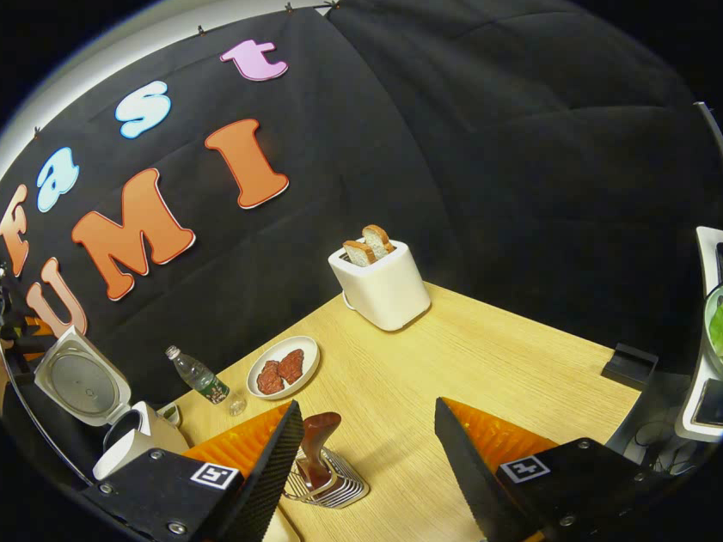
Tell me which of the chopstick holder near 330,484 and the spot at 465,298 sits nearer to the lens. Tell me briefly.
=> That's the chopstick holder near 330,484.
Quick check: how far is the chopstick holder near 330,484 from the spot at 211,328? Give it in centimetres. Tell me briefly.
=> Roughly 69.5 cm.
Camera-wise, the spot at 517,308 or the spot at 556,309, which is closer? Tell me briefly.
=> The spot at 556,309 is closer to the camera.
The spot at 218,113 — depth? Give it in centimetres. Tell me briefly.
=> Roughly 60.6 cm from the viewpoint.
